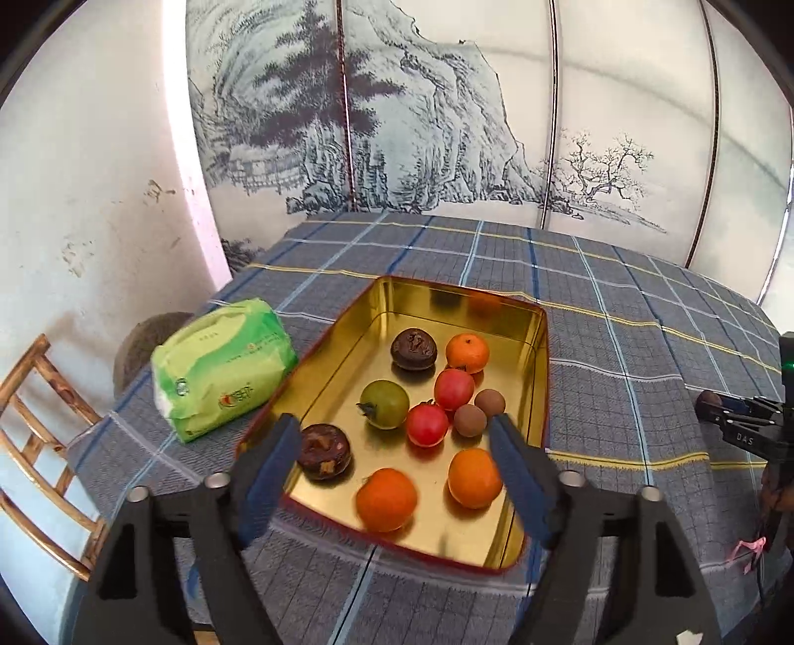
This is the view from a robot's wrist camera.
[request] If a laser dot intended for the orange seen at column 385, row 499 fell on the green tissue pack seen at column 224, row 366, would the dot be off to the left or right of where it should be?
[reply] left
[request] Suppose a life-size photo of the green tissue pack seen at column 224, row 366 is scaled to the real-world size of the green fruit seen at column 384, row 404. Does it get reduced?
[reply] yes
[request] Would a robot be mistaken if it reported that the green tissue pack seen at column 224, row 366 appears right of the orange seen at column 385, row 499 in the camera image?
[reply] yes
